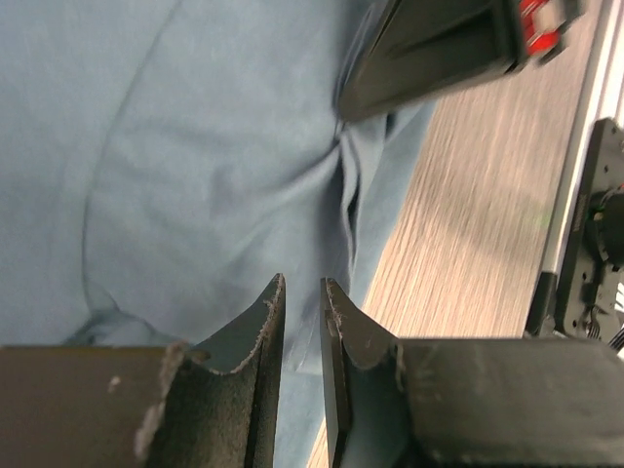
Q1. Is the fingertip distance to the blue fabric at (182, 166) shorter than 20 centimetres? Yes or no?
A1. yes

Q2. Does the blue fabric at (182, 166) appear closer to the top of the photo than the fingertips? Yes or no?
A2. yes

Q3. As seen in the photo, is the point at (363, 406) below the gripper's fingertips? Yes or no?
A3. yes

